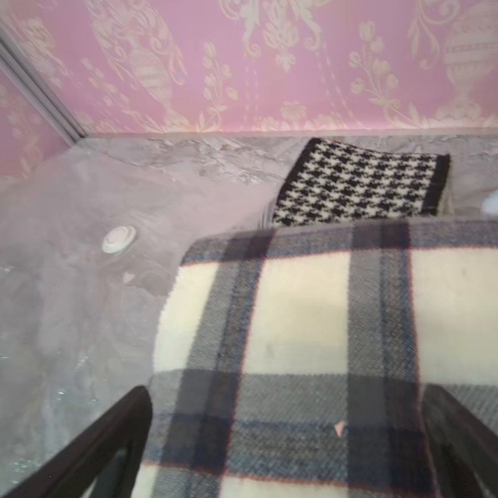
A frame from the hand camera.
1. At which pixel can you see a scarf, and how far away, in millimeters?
column 381, row 328, 191 mm
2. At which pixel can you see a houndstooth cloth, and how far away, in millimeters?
column 359, row 185, 389 mm
